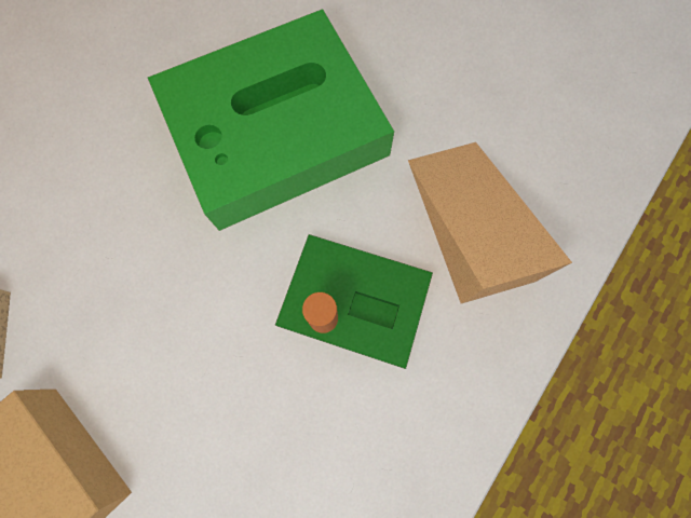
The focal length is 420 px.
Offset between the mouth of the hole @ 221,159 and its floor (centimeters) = 0.6
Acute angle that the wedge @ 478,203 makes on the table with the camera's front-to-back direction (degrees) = 14
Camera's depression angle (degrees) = 74
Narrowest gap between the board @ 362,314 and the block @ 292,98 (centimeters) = 4.3
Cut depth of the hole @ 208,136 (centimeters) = 1.2
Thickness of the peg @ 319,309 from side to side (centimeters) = 2.5
